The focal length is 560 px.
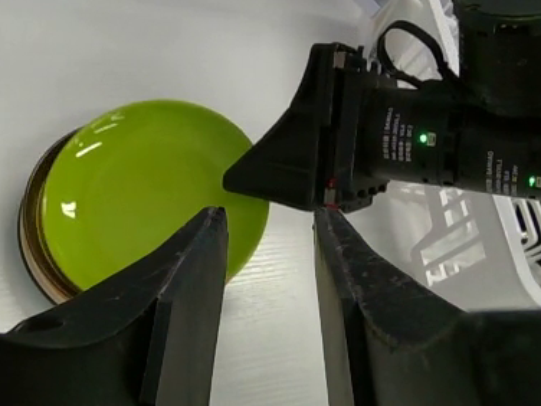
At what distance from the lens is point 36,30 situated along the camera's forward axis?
0.467 meters

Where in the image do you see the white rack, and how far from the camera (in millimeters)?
(459, 235), 527 millimeters

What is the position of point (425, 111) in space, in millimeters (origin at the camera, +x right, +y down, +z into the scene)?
(83, -49, 295)

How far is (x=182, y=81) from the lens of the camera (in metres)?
0.515

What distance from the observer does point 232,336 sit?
431 mm

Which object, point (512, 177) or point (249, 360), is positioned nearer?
point (512, 177)

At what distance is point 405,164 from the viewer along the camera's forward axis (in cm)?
30.7

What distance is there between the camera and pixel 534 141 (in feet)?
0.875

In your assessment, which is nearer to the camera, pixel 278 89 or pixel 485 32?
pixel 485 32

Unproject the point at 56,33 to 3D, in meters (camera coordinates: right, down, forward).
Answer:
(-0.182, -0.144, 0.475)

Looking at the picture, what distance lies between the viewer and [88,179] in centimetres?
39.5

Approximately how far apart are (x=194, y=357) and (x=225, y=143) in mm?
313

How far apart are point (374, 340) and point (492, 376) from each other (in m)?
0.031

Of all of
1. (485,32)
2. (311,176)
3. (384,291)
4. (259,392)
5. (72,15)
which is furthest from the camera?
(72,15)

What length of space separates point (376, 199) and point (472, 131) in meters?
0.283

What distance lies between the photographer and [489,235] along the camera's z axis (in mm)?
437

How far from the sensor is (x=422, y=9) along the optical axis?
538mm

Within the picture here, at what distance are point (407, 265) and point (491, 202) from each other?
5.28 inches
